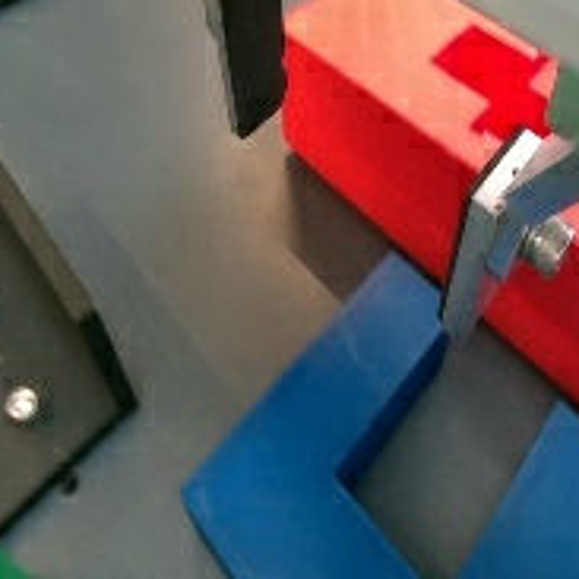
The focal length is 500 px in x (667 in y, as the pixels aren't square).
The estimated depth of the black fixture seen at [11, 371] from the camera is 199 millimetres.
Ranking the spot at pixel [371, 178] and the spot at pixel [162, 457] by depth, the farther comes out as the spot at pixel [371, 178].
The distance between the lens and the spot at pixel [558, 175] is 97 millimetres.
